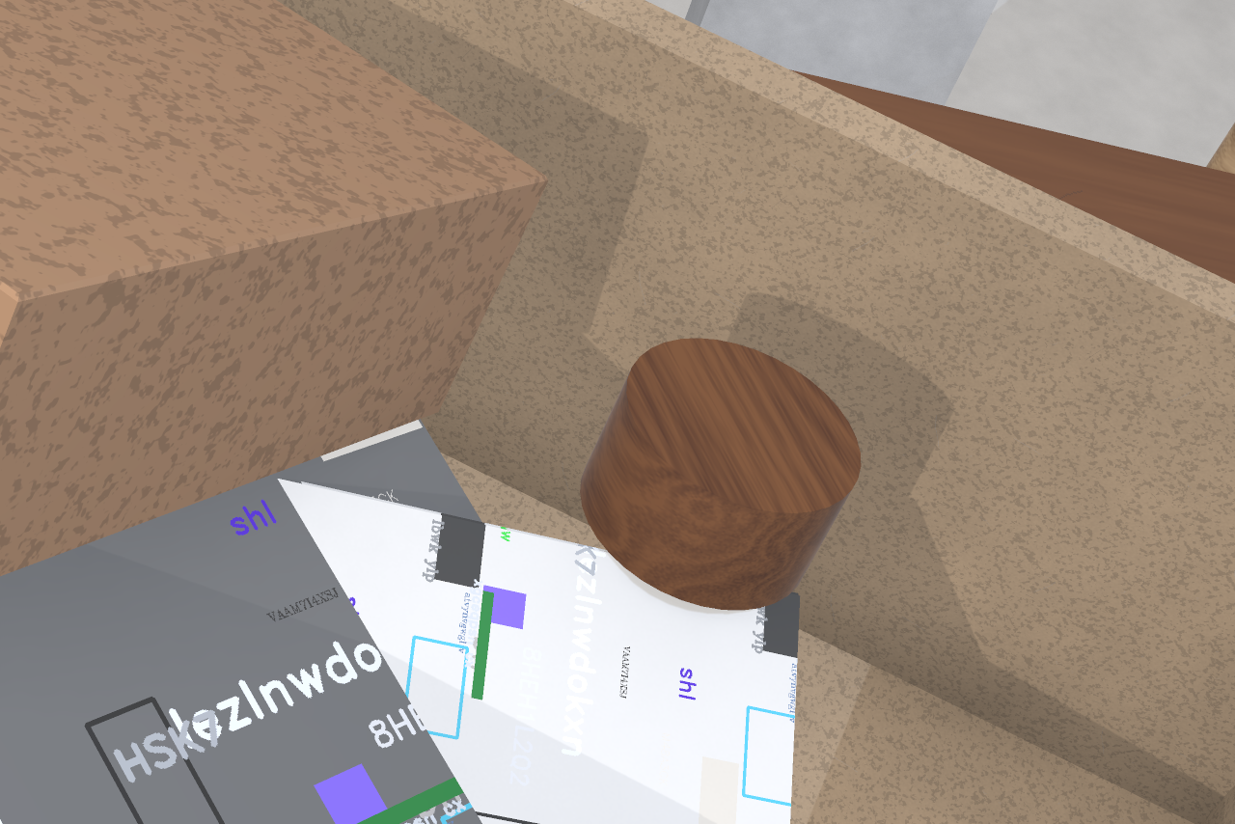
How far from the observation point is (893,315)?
1.881 feet

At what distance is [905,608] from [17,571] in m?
0.265

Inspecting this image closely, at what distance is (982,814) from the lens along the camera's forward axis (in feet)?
2.117

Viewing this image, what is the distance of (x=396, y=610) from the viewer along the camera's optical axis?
49.6 centimetres

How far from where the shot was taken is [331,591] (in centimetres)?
49.3

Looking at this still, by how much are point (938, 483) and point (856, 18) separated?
3.916ft

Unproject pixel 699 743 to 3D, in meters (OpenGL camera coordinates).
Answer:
(0.017, -0.068, -0.507)

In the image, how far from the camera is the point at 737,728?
1.677ft

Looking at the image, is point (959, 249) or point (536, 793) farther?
point (959, 249)

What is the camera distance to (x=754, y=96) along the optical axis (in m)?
0.543

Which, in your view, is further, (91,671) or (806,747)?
(806,747)

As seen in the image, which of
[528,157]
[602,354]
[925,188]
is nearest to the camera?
[925,188]

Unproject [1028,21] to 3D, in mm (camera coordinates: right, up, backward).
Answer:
(333, 316, -1992)

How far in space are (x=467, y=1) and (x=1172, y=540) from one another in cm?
21.1

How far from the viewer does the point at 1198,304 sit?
0.538 m

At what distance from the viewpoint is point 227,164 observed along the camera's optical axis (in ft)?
1.441

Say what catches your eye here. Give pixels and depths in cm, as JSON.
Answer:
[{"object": "cylinder", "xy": [719, 474], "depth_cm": 50.3}]

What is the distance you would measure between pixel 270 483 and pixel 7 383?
12.9 centimetres
